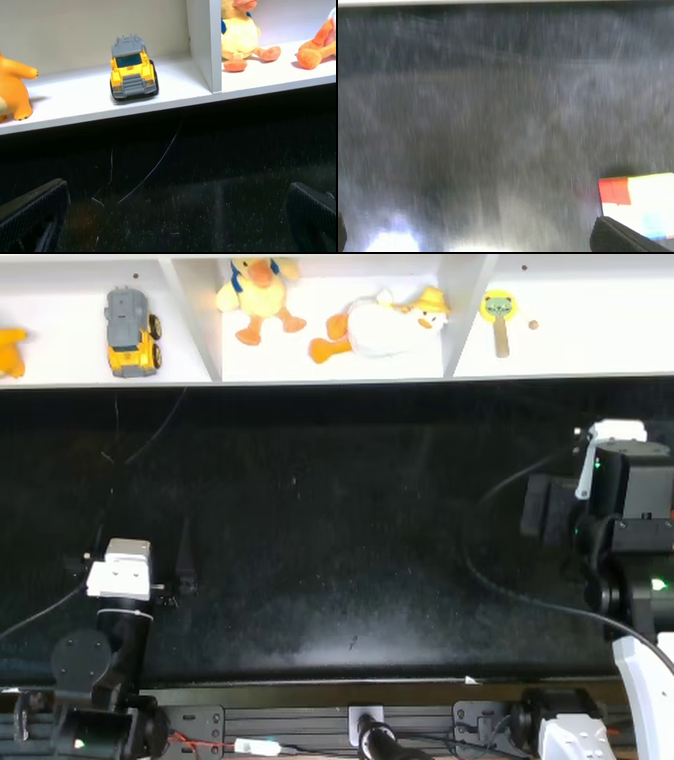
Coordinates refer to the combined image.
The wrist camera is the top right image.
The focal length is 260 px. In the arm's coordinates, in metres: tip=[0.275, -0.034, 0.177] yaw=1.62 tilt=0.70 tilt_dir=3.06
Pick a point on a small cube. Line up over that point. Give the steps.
Small cube: pixel (642, 206)
Going straight down, the gripper lands at: (450, 199)
Error right in the image ~ 0.187 m
Error up in the image ~ -0.001 m
Image right, in the arm's axes = (cos(yaw), sin(yaw)) = (cos(1.62), sin(1.62)) = (-0.049, 0.999)
Image up, in the arm's axes = (-sin(yaw), cos(yaw)) = (-0.999, -0.049)
Move = error right * image right + error up * image up = 0.187 * (-0.049, 0.999) + (-0.001) * (-0.999, -0.049) = (-0.008, 0.187) m
Goal = tip + move = (0.275, -0.034) + (-0.008, 0.187) = (0.267, 0.153) m
Length of the move = sqrt((-0.008)**2 + 0.187**2) = 0.187 m
Lined up before moving (within 0.02 m)? 0.187 >= 0.02, so no
